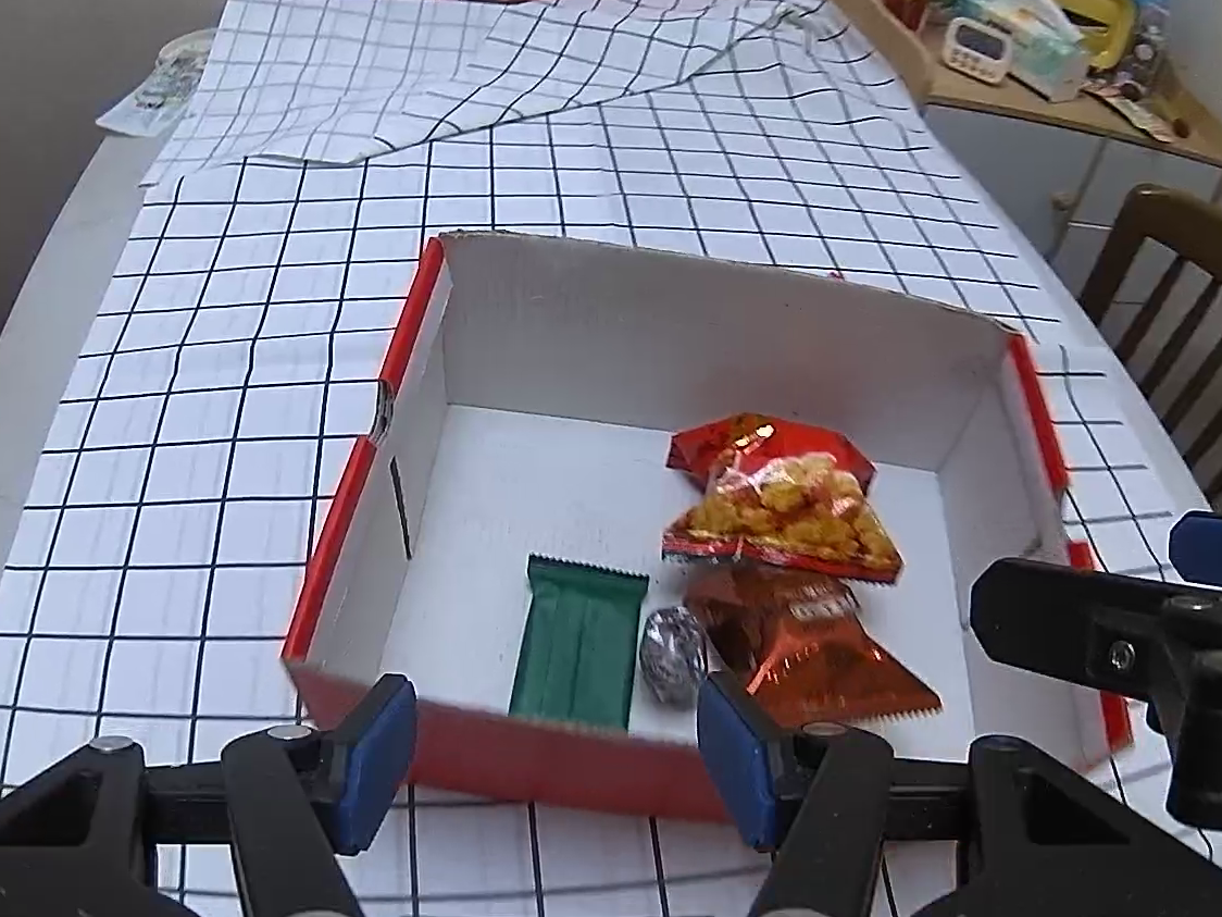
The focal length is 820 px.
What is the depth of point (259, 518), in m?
0.38
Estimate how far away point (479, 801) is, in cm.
31.1
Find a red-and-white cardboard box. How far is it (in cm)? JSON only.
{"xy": [709, 318], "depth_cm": 37.1}
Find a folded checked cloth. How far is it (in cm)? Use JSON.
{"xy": [568, 57], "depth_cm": 70.3}
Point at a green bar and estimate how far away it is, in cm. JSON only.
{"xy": [575, 649], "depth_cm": 33.8}
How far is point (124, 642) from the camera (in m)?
0.34
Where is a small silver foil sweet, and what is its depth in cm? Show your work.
Position in the image: (673, 655)
Edges: (639, 658), (711, 658)
Size in the image = 711 - 639 = 72 px
Physical size ≈ 2.9 cm
Distance = focal length * physical size / size in the image = 820 * 2.9 / 72 = 33.0 cm
